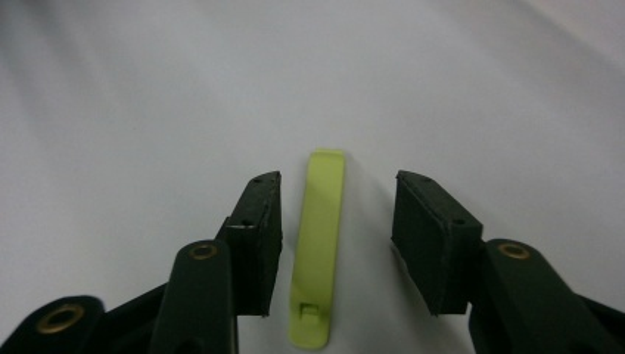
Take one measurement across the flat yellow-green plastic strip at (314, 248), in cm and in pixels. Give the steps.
Physical size ≈ 1.3 cm
Edge pixels: (297, 247), (337, 251)
Size in pixels = √((337 − 297)² + (251 − 247)²) = 40 px
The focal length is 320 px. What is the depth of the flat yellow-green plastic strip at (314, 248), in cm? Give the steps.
Depth = focal length × physical size ÷ size in pixels = 320 × 1.3 ÷ 40 = 10.4 cm
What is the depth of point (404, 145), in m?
0.123
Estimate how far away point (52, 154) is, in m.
0.135
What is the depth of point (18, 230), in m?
0.124
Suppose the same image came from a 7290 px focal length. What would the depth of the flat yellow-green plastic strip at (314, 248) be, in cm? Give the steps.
Depth = focal length × physical size ÷ size in pixels = 7290 × 1.3 ÷ 40 = 236.9 cm
